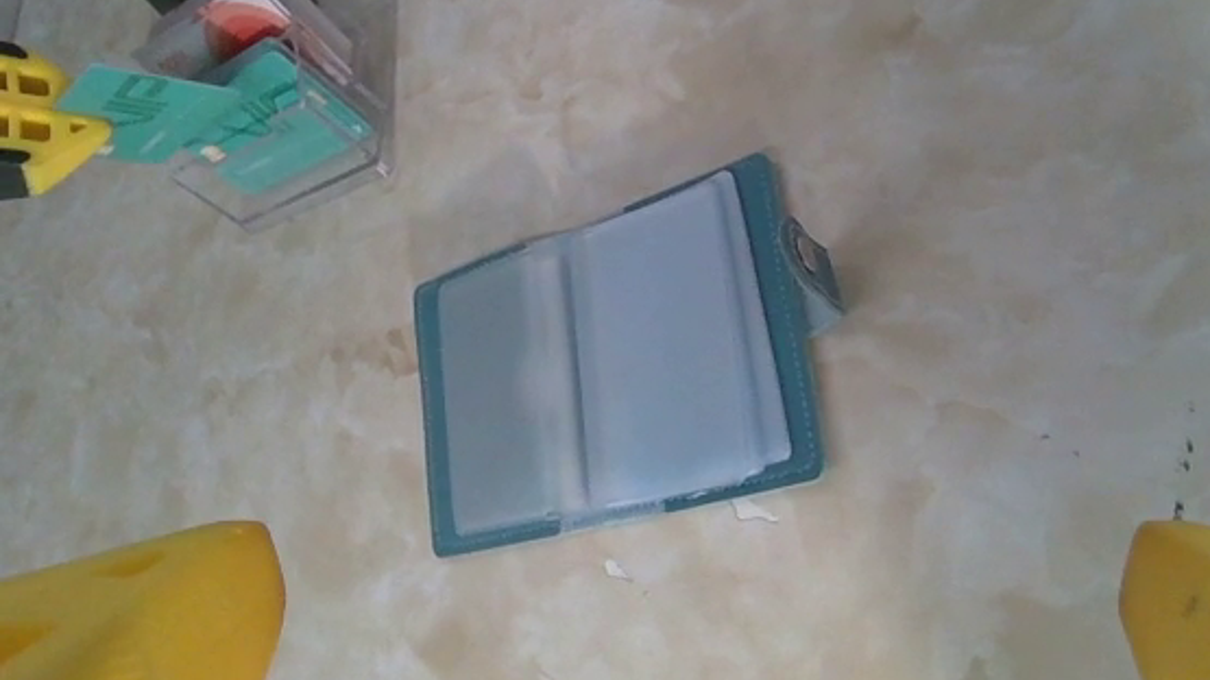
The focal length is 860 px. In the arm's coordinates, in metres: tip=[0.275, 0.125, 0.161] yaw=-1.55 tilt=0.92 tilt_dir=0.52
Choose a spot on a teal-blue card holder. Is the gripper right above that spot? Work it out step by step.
Teal-blue card holder: at (618, 369)
Going straight down, the gripper lands at: (1020, 539)
Offset right in the picture ≈ -0.118 m
Offset up in the picture ≈ 0.053 m
Picture right, in the arm's axes = (cos(yaw), sin(yaw)) = (cos(-1.55), sin(-1.55)) = (0.021, -1.000)
Picture up, in the arm's axes = (-sin(yaw), cos(yaw)) = (1.000, 0.021)
Move = offset right × picture right + offset up × picture up = -0.118 × (0.021, -1.000) + 0.053 × (1.000, 0.021) = (0.051, 0.119) m
Goal = tip + move = (0.275, 0.125) + (0.051, 0.119) = (0.326, 0.244) m
Length of the move = √(0.051² + 0.119²) = 0.129 m
Lined up (within 0.02 m)? 0.129 ≥ 0.02, so no
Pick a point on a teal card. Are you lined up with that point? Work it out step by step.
Teal card: at (158, 112)
Going straight down, the gripper lands at: (1020, 539)
Offset right in the picture ≈ -0.311 m
Offset up in the picture ≈ 0.170 m
Picture right, in the arm's axes = (cos(yaw), sin(yaw)) = (cos(-1.55), sin(-1.55)) = (0.021, -1.000)
Picture up, in the arm's axes = (-sin(yaw), cos(yaw)) = (1.000, 0.021)
Move = offset right × picture right + offset up × picture up = -0.311 × (0.021, -1.000) + 0.170 × (1.000, 0.021) = (0.163, 0.315) m
Goal = tip + move = (0.275, 0.125) + (0.163, 0.315) = (0.438, 0.440) m
Length of the move = √(0.163² + 0.315²) = 0.355 m
Lined up (within 0.02 m)? 0.355 ≥ 0.02, so no
